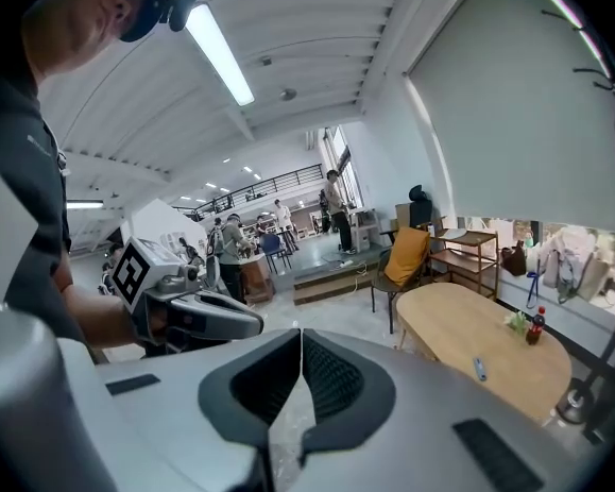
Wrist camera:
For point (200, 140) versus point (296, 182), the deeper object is point (296, 182).
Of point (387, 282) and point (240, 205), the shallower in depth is point (387, 282).
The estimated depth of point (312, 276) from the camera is two hundred fifty-eight centimetres.
